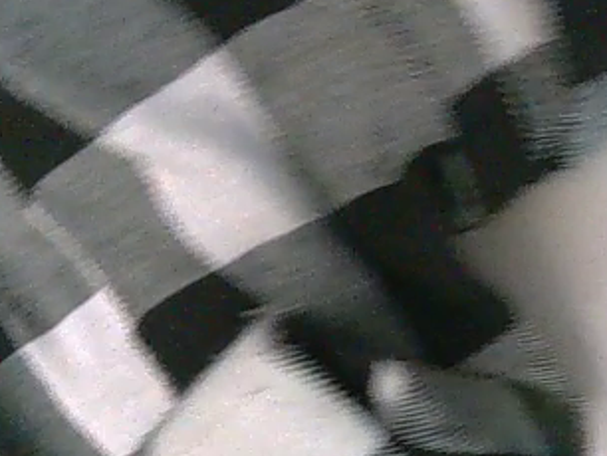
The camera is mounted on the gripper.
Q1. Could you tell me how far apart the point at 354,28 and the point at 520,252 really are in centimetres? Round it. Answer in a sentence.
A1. The actual distance between the point at 354,28 and the point at 520,252 is close to 6 centimeters.

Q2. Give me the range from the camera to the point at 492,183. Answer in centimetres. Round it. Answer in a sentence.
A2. Along the camera's viewing axis, the point at 492,183 is 15 centimeters out.

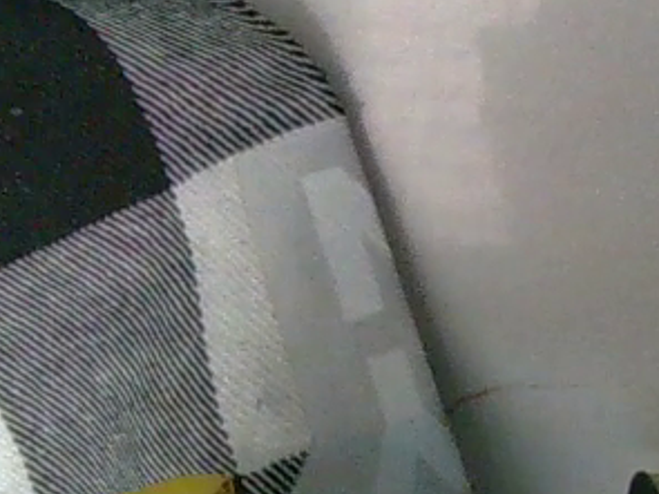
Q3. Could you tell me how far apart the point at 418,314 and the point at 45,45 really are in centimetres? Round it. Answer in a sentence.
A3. The actual distance between the point at 418,314 and the point at 45,45 is close to 6 centimeters.

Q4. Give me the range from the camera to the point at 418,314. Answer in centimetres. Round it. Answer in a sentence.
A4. Along the camera's viewing axis, the point at 418,314 is 10 centimeters out.

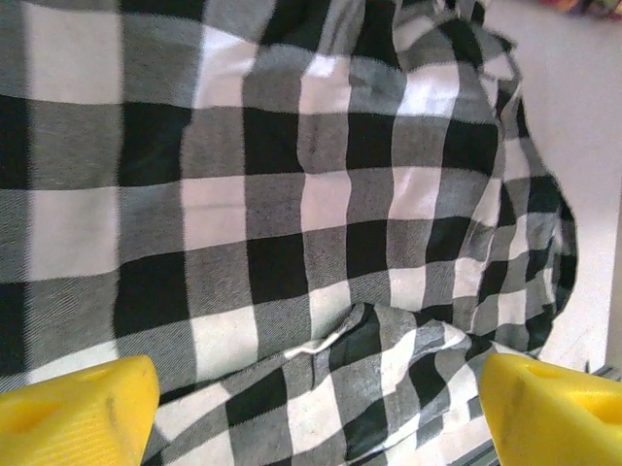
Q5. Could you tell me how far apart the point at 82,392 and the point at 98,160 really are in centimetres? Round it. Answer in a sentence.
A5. The actual distance between the point at 82,392 and the point at 98,160 is close to 14 centimeters.

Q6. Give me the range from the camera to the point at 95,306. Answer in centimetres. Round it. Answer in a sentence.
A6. Along the camera's viewing axis, the point at 95,306 is 19 centimeters out.

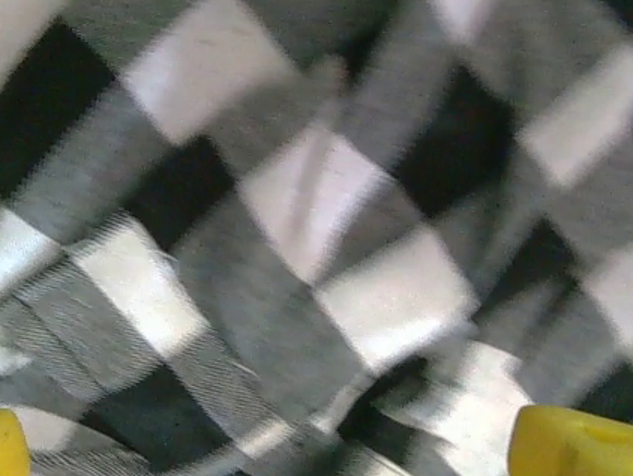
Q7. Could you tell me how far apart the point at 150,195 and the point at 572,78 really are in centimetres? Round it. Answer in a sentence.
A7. The actual distance between the point at 150,195 and the point at 572,78 is close to 12 centimeters.

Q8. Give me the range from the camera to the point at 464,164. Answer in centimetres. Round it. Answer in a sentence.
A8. Along the camera's viewing axis, the point at 464,164 is 17 centimeters out.

